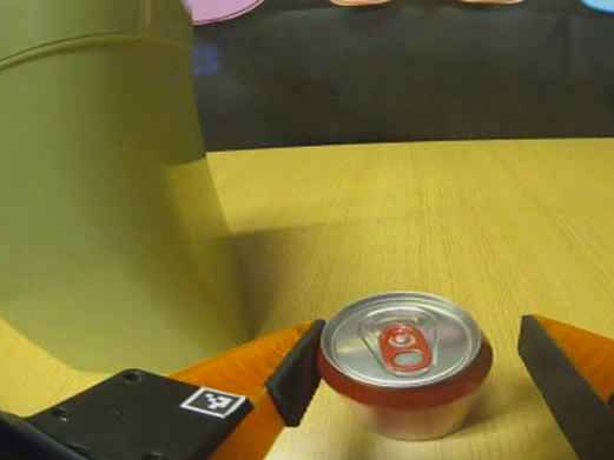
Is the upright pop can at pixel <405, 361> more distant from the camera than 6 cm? Yes.
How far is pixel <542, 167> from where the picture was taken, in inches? I'd say 17.8 in.
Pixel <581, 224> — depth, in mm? Estimated at 308 mm.
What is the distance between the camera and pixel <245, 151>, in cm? 76.1 cm from the camera.
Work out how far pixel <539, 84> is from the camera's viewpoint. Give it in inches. The camera is 21.6 in from pixel <539, 84>.
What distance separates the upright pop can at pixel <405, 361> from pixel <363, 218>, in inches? About 11.9 in, straight-line.
